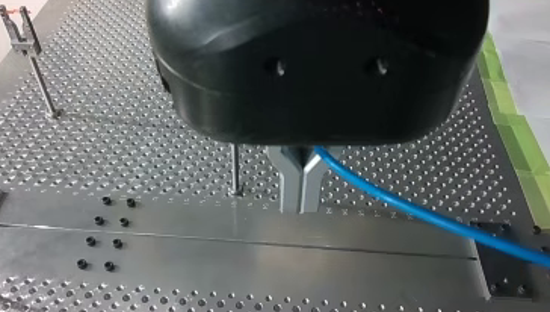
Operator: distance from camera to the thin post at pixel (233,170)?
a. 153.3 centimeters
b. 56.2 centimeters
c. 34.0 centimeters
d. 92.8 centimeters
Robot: b.
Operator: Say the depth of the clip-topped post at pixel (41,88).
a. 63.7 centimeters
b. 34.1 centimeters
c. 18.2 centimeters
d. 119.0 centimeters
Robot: a.
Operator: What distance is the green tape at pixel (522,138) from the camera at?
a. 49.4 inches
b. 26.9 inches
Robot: b.
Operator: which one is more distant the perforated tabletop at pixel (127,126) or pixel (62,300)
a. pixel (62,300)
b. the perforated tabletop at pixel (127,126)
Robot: b.
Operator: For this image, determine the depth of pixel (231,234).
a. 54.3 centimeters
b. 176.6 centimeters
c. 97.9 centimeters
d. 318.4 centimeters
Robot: a.
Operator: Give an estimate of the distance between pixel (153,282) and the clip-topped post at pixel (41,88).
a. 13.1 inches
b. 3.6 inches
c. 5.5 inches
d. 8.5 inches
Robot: a.
